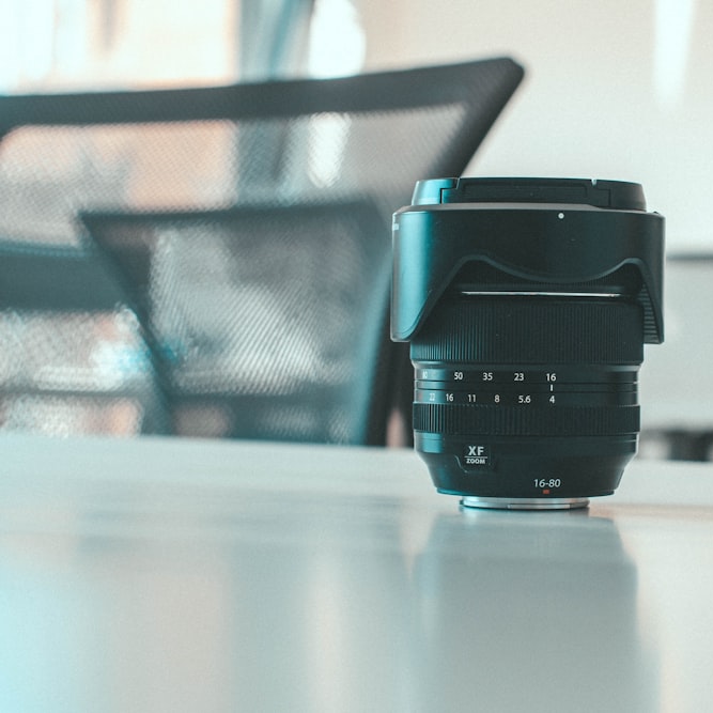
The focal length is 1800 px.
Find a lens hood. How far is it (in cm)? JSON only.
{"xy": [524, 242], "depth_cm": 59.2}
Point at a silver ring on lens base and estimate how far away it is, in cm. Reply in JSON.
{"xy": [524, 504], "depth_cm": 61.7}
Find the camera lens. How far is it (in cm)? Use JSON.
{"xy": [527, 332], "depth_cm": 60.4}
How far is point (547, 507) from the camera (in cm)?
62.0
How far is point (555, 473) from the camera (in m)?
0.61
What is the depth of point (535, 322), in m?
0.60
